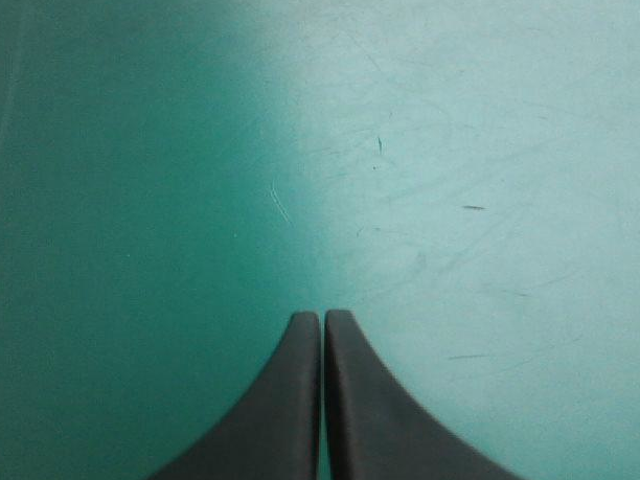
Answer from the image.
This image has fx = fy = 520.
### Who's farther from the camera here, pixel <62, 89> or pixel <459, 318>? Format: JSON
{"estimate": "pixel <62, 89>"}

### What's the range from the camera to pixel <390, 55>? Answer in mm. Format: JSON
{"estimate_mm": 249}

### Give the depth of pixel <118, 181> relative to the camera. Answer in mm. Format: JSON
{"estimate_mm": 242}

### Give me the range from the camera to pixel <120, 390>. Answer in mm. Format: JSON
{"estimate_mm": 217}

### Distance of pixel <543, 413> from the lens? Answer in mm. Format: JSON
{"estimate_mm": 203}

